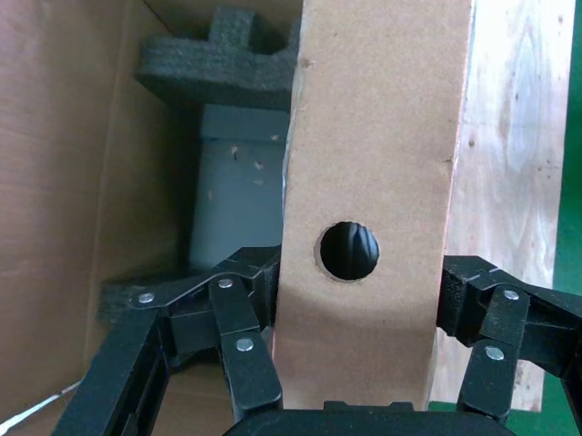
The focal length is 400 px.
Looking at the surface at (175, 411) and the surface at (230, 100), what sits nearer the lens is the surface at (175, 411).
Of the surface at (556, 411) and the surface at (429, 303), the shallower in depth is the surface at (429, 303).
The depth at the surface at (574, 52) is 1016 millimeters.
The surface at (109, 41) lies at roughly 397 millimeters from the camera.
